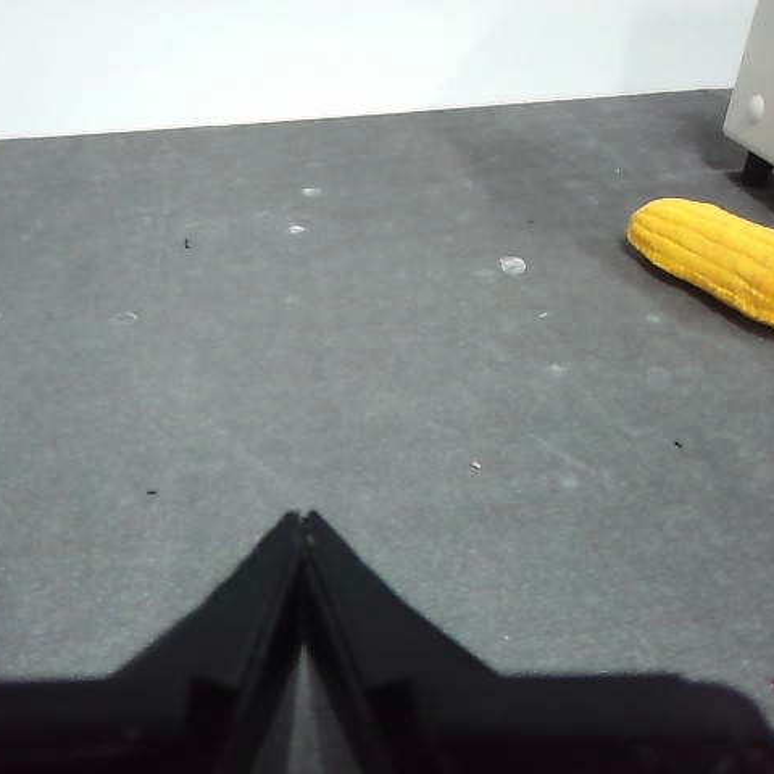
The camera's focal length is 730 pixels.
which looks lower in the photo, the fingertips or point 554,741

point 554,741

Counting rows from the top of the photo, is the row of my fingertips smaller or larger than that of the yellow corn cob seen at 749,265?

larger

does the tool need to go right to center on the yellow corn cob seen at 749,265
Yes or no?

yes

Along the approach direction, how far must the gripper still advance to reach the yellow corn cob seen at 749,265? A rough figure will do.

about 26 centimetres

